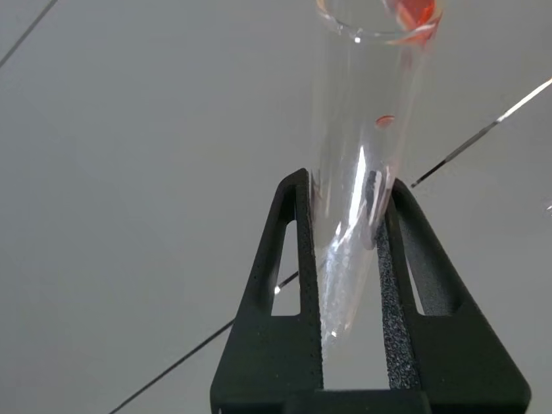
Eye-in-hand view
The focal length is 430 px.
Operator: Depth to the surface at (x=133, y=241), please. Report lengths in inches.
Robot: 19.1 inches
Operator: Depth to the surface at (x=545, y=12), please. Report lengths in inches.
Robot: 13.5 inches
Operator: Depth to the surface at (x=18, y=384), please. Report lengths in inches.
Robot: 22.1 inches
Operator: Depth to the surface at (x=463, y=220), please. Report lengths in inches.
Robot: 15.2 inches
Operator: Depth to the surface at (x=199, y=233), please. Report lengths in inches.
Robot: 18.3 inches
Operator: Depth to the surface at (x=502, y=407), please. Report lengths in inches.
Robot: 2.5 inches
